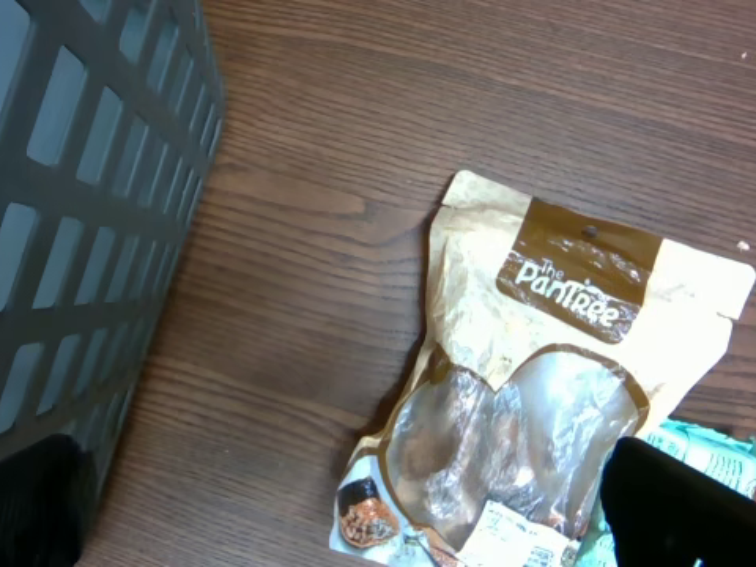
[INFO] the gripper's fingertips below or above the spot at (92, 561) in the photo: above
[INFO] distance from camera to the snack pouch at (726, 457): 262mm
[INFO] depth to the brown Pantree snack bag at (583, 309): 261mm
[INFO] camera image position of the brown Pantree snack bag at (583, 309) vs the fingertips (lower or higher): higher
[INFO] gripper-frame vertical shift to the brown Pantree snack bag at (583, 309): down: 54mm
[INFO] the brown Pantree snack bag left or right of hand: right
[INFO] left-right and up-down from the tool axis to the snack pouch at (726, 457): right: 206mm, down: 124mm
